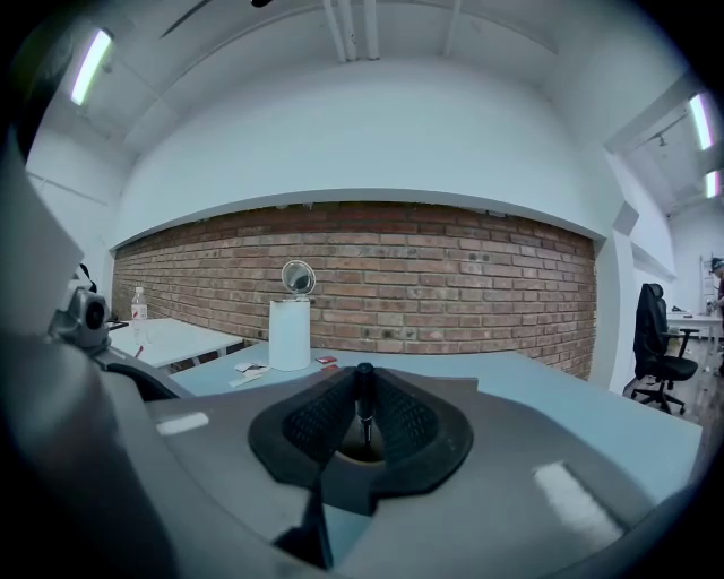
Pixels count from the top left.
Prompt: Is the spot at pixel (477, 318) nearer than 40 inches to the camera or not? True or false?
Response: True

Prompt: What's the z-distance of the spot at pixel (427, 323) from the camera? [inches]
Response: 26.8 inches

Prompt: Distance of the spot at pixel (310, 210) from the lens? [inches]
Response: 29.7 inches

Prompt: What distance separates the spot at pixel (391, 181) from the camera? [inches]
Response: 23.6 inches

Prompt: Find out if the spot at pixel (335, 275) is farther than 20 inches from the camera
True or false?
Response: True

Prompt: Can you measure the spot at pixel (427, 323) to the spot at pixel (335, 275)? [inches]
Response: 17.3 inches

